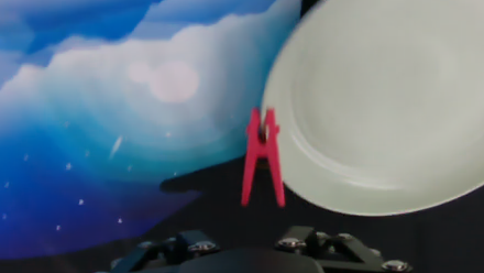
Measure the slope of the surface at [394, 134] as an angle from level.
Approx. 19 degrees
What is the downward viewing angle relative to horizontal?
Approx. 48 degrees
